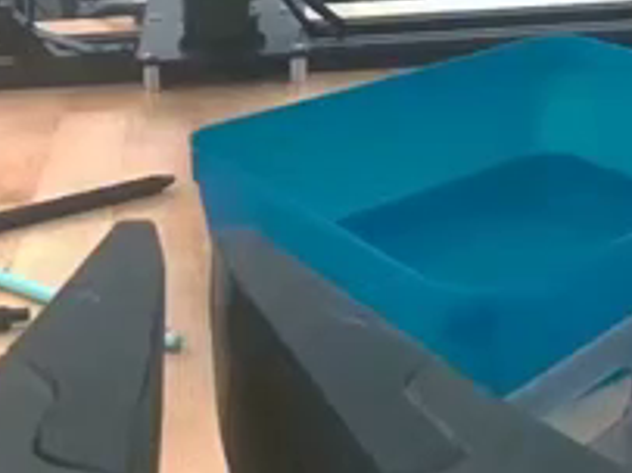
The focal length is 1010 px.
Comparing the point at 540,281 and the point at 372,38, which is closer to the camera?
the point at 540,281

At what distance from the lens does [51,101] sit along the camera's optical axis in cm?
68.8

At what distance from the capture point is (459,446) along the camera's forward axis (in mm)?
67

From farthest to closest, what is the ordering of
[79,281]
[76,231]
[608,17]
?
1. [608,17]
2. [76,231]
3. [79,281]

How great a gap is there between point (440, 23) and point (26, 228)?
409 millimetres

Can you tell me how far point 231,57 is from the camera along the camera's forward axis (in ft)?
2.39

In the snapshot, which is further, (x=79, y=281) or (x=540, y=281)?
(x=540, y=281)

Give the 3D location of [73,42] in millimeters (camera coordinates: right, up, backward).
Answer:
(-189, 152, -761)

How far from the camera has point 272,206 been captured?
42.0 cm

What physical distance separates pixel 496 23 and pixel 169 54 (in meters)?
0.25

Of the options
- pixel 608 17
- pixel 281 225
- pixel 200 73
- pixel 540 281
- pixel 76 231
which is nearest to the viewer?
pixel 540 281

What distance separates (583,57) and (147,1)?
0.36 meters

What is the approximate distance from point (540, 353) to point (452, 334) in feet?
0.15

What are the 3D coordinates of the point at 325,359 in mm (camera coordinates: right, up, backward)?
(0, -9, -78)

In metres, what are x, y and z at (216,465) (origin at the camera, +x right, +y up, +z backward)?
(-0.036, -0.080, -0.367)

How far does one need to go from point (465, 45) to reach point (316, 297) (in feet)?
2.28

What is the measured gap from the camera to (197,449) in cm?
37.4

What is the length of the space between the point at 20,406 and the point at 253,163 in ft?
1.45

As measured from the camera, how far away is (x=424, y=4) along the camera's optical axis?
0.87m

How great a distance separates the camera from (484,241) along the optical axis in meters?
0.51

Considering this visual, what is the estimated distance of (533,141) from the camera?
60.6 cm

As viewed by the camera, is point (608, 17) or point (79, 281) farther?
point (608, 17)

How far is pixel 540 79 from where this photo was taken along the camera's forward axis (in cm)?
60.1
